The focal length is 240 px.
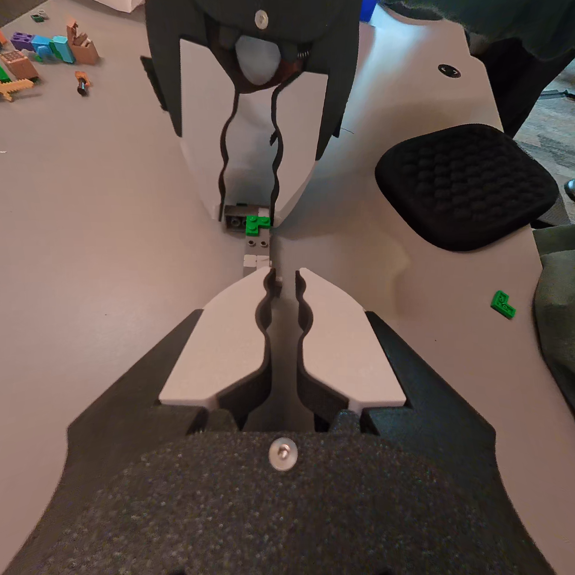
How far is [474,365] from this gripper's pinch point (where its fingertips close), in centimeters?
14.9

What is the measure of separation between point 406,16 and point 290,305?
1.938ft

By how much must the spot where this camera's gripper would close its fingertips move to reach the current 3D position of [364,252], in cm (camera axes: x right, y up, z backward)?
(6.4, 1.9, -5.2)

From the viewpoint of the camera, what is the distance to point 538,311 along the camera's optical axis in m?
0.190

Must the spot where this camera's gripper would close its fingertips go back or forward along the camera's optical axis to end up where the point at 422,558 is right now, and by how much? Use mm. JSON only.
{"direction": "back", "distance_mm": 106}

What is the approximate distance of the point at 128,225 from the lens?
176 mm

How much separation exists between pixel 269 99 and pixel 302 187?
6.87 inches

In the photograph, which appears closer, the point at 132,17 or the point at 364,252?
the point at 364,252

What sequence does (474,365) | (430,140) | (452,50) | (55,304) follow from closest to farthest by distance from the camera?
(55,304)
(474,365)
(430,140)
(452,50)

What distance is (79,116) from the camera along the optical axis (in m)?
0.213

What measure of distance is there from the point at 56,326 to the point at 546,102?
11.197 ft

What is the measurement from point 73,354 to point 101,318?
0.075 ft

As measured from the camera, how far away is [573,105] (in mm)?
2104

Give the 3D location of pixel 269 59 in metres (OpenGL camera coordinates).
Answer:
(-0.010, 0.127, -0.135)

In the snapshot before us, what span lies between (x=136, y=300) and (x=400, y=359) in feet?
0.506

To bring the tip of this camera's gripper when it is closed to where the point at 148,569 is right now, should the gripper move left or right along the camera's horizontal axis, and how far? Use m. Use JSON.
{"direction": "left", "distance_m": 0.019}

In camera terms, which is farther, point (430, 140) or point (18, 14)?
point (18, 14)

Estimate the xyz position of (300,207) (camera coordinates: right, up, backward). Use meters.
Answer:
(0.011, 0.069, -0.207)

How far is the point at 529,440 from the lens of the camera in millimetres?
153

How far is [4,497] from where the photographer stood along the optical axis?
0.357ft

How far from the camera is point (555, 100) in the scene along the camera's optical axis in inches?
82.39

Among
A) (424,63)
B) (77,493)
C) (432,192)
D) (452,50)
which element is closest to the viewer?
(77,493)

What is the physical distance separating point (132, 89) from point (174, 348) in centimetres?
29.3

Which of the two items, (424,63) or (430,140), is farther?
(424,63)

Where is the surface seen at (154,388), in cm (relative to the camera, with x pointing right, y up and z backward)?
(-3.6, -2.7, -6.5)

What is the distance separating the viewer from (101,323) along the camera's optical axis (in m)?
0.146

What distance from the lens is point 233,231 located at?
18.6 centimetres
